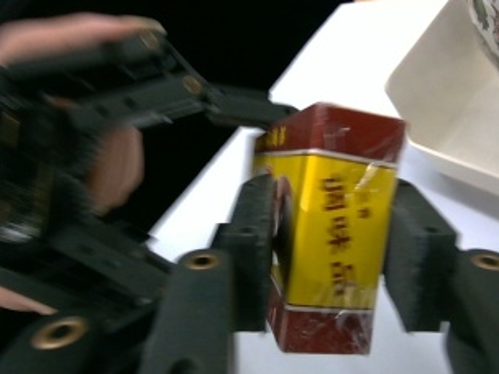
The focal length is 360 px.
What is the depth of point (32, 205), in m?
0.124
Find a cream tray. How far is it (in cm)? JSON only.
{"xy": [453, 132], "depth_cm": 30.2}
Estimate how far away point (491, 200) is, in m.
0.256
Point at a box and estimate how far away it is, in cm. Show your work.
Position in the image: (327, 230)
Edges: (295, 352), (336, 105)
Apparent size = √((336 - 295)² + (352 - 105)²) = 250 px
Real size ≈ 6.9 cm
Depth = focal length · real size / apparent size = 360 · 6.9 / 250 = 9.9 cm
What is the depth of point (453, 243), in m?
0.071
